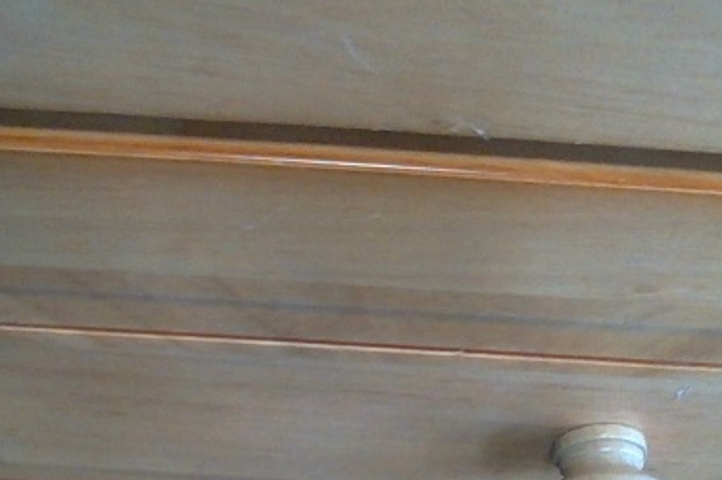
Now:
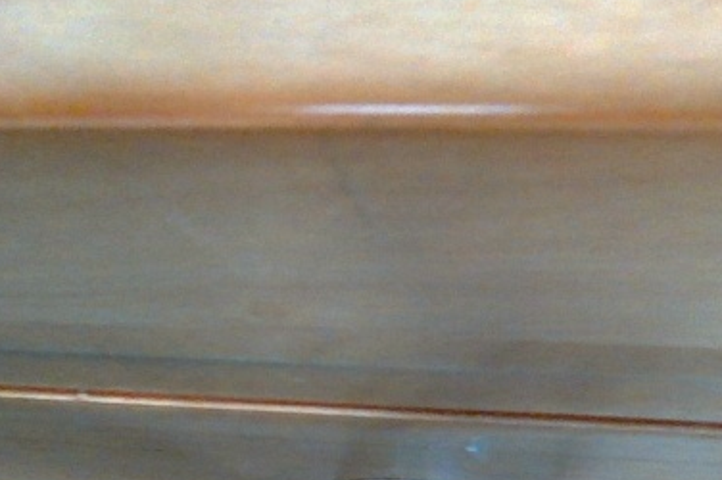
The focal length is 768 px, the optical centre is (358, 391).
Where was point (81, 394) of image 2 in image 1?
moved
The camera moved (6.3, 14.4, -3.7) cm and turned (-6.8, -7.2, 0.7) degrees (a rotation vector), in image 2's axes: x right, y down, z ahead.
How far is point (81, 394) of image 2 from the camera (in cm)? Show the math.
In image 1: it moved, so can't triangulate
Depth: about 8.0 cm
